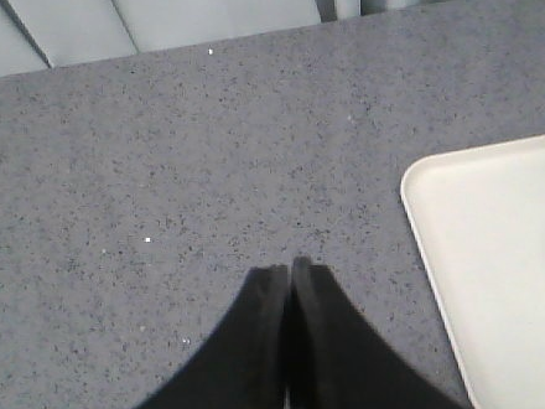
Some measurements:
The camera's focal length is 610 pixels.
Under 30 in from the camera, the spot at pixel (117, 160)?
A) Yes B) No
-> A)
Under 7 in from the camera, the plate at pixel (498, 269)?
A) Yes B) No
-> B)
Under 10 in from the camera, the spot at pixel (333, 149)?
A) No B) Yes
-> A)
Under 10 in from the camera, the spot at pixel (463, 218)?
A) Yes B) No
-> B)
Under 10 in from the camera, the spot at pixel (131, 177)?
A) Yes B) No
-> B)
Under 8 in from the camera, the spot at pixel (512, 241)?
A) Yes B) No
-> B)
